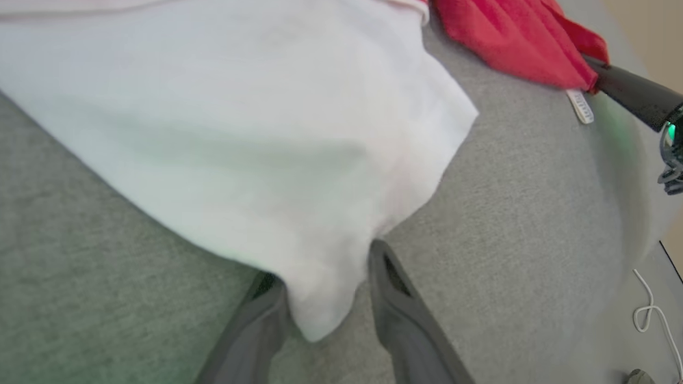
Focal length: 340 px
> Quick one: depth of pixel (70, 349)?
From the lens, pixel (70, 349) is about 6.6 cm away.
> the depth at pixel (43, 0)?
Pixel (43, 0) appears at a camera distance of 7.8 cm.
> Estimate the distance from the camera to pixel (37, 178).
Pixel (37, 178) sits 7.1 cm from the camera.
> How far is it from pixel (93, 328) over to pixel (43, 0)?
The estimated distance from pixel (43, 0) to pixel (93, 328) is 8.1 cm.
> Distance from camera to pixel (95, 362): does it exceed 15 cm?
No.
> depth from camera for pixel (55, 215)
The depth at pixel (55, 215) is 7.1 cm.
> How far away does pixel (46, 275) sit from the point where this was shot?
Relative to the camera, pixel (46, 275) sits at a depth of 6.8 cm.
